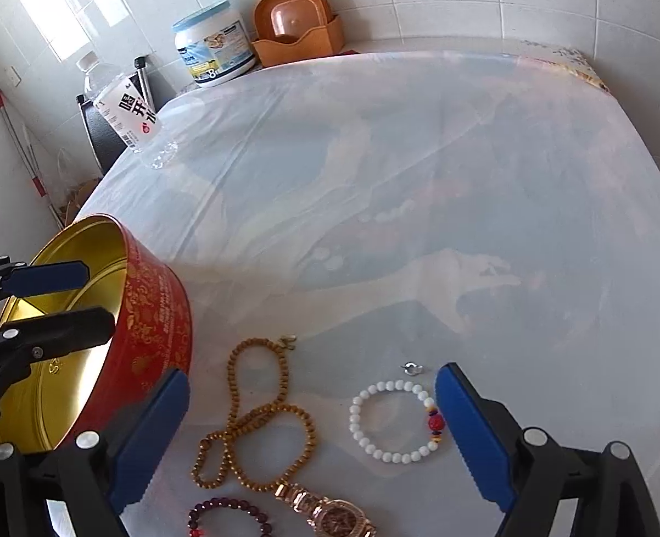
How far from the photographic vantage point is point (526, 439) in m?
0.07

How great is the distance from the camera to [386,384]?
20.6 cm

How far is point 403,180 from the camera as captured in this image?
30.5cm

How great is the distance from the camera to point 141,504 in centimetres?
18.9

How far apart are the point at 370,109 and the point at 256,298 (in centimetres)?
27.5

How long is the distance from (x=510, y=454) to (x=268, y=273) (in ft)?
0.80

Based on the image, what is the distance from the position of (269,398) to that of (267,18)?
2.109 ft

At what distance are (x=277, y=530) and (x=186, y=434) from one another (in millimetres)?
102

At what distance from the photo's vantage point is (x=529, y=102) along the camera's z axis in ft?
1.07

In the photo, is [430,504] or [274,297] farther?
[274,297]

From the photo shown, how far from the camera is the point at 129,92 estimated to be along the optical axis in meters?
0.36

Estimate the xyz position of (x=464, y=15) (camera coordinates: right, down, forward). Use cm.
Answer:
(25.1, -46.0, 44.8)

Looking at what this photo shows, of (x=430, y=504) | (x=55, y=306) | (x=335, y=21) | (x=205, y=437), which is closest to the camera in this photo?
(x=430, y=504)

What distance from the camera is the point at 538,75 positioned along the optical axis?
35.7 centimetres

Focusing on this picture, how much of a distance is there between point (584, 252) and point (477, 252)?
9.5 cm

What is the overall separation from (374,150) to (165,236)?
25.5 centimetres

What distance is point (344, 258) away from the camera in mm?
273

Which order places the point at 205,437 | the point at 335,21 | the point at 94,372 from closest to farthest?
1. the point at 205,437
2. the point at 94,372
3. the point at 335,21

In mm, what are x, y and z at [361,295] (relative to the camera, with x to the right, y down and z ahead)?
(23, 20, 250)

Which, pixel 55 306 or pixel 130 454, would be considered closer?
pixel 130 454

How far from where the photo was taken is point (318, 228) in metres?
0.30

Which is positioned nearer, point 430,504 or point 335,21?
point 430,504

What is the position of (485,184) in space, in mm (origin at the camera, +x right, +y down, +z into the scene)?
(142, -76, 276)
